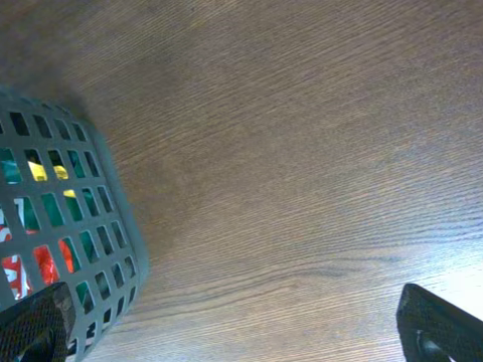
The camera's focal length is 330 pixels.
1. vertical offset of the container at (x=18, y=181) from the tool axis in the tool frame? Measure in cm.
2.3 cm down
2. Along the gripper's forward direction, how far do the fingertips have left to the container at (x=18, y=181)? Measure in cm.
13.0 cm
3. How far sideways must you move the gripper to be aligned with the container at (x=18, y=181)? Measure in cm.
15.1 cm to the left
